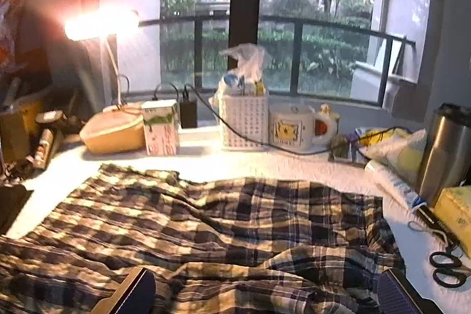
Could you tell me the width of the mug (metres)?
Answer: Approx. 0.097 m.
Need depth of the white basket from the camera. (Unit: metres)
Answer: Approx. 0.497 m.
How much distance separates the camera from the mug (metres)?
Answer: Approx. 0.511 m.
